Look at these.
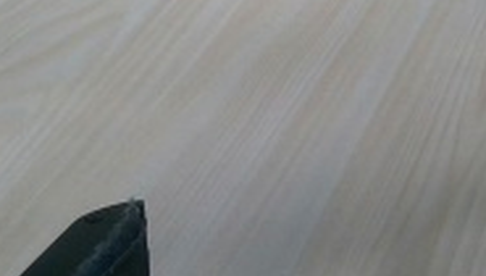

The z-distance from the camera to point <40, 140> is 0.224 m.
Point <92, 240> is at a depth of 0.086 m.
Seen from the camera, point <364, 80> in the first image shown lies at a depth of 0.243 m.
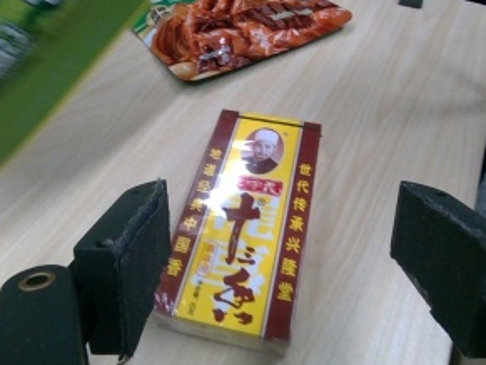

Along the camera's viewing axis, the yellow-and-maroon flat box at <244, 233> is 0.164 m out.
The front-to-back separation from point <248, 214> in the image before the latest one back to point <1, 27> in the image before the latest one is 0.081 m.
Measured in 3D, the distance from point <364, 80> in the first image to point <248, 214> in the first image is 0.085 m.
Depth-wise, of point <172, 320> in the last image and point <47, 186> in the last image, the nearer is point <172, 320> in the last image.
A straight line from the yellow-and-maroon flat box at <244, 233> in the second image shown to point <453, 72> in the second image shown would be 0.220 m long.
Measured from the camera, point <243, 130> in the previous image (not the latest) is 0.224 m away.
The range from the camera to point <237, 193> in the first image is 0.202 m.
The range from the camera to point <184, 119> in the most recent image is 0.241 m.
